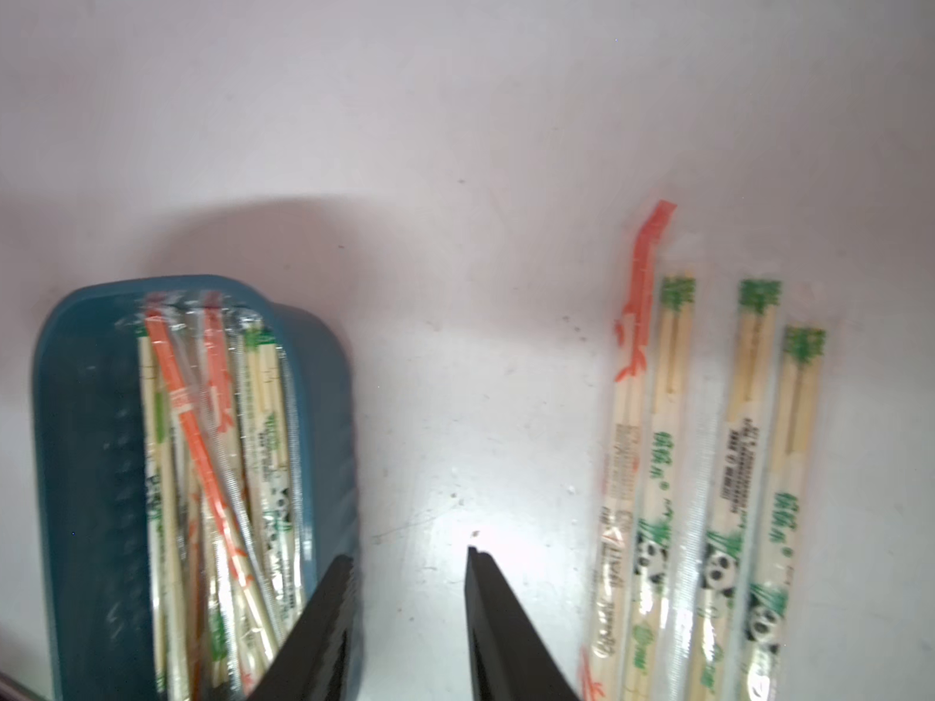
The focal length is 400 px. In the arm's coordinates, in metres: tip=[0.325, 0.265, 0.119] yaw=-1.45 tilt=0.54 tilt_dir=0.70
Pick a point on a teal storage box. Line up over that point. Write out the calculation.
Teal storage box: pixel (87, 370)
Going straight down, the gripper lands at: (487, 458)
Gap right in the picture ≈ -0.216 m
Gap up in the picture ≈ 0.036 m
Picture right, in the arm's axes = (cos(yaw), sin(yaw)) = (cos(-1.45), sin(-1.45)) = (0.121, -0.993)
Picture up, in the arm's axes = (-sin(yaw), cos(yaw)) = (0.993, 0.121)
Move = gap right × picture right + gap up × picture up = -0.216 × (0.121, -0.993) + 0.036 × (0.993, 0.121) = (0.010, 0.219) m
Target = tip + move = (0.325, 0.265) + (0.010, 0.219) = (0.335, 0.484) m
Distance to move = √(0.010² + 0.219²) = 0.219 m
Lined up to begin with (within 0.02 m)? 0.219 ≥ 0.02, so no
